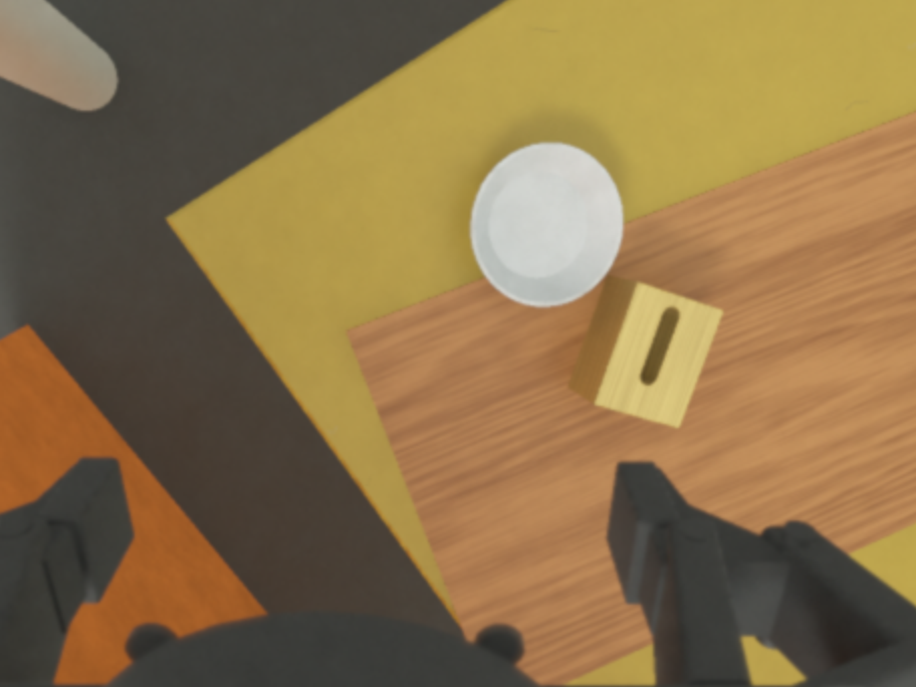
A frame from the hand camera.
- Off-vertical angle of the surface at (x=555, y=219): 90°
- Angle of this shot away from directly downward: 17°
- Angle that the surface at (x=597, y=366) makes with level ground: 89°
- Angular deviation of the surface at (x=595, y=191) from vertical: 38°
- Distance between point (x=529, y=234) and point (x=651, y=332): 3 inches
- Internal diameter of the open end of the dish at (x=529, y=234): 3 inches
